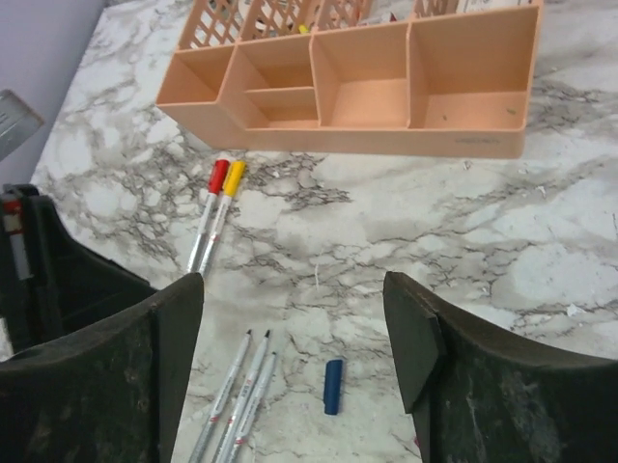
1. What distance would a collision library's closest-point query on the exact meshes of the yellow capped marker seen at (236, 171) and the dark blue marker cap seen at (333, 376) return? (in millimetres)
155 millimetres
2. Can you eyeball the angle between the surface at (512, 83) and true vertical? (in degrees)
1 degree
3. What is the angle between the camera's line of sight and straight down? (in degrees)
31 degrees
